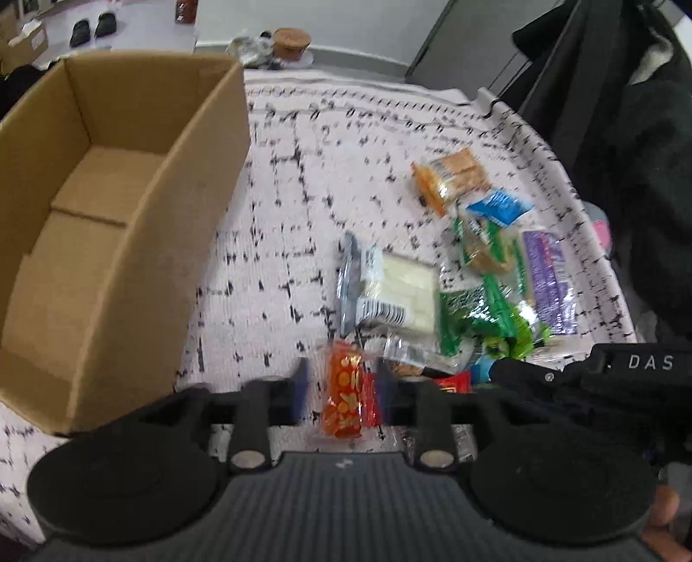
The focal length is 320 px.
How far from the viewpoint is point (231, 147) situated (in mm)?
174

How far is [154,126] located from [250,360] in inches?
7.17

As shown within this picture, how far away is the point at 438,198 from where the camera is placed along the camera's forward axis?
243 mm

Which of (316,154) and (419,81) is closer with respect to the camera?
(316,154)

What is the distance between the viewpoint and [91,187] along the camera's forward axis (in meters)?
0.185

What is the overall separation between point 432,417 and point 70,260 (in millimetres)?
237

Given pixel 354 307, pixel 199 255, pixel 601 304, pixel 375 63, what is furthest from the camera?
pixel 375 63

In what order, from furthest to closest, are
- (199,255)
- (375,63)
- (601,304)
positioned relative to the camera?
(375,63) → (601,304) → (199,255)

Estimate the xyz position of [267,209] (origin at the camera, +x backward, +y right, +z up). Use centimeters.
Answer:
(-22.6, -5.6, 5.8)

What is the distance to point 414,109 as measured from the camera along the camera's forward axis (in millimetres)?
318

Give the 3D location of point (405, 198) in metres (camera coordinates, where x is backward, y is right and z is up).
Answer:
(-0.261, 0.052, 0.075)

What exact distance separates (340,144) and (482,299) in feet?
0.582

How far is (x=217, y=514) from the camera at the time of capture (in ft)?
0.138

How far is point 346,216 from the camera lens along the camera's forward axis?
238 mm

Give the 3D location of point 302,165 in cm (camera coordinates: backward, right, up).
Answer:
(-24.6, -3.3, 9.9)

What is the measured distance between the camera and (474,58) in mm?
861

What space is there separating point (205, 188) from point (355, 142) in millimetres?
164

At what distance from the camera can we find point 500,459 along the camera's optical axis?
0.178 ft

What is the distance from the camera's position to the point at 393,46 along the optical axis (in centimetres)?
107.3

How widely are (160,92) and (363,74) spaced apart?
128.3cm

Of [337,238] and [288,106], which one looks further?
[288,106]

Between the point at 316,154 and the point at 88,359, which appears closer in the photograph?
the point at 88,359

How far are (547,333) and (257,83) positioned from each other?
356 millimetres
